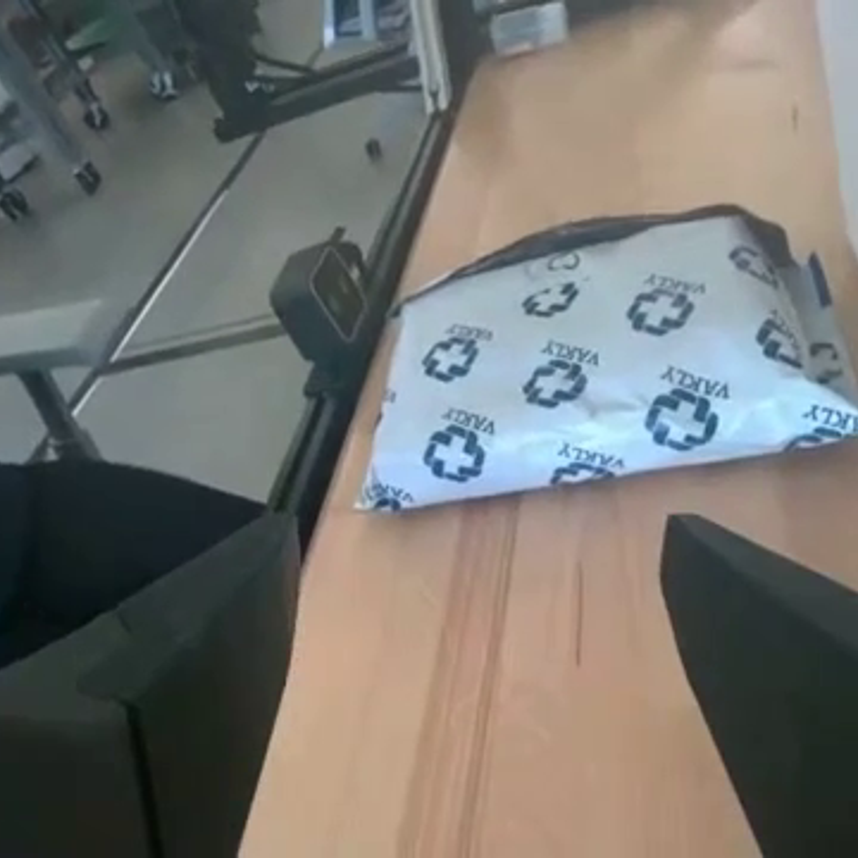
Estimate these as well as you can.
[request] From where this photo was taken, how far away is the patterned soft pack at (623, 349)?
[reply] About 28.5cm
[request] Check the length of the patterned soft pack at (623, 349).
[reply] About 18.3cm
